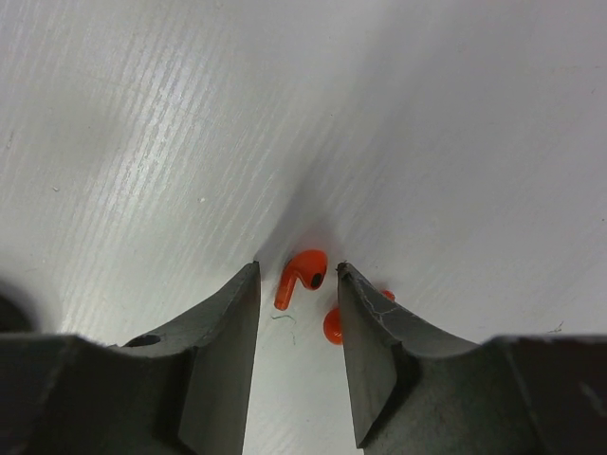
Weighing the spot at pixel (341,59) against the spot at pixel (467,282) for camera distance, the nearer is the spot at pixel (341,59).
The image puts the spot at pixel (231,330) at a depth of 3.5 inches.
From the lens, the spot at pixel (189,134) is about 5.2 inches away.
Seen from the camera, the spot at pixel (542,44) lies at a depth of 4.9 inches.
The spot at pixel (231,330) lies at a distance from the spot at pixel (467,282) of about 4.4 inches.
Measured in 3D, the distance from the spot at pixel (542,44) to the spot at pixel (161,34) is 5.0 inches.
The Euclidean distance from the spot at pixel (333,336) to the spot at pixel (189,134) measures 3.8 inches.
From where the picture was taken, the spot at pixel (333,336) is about 6.1 inches away.
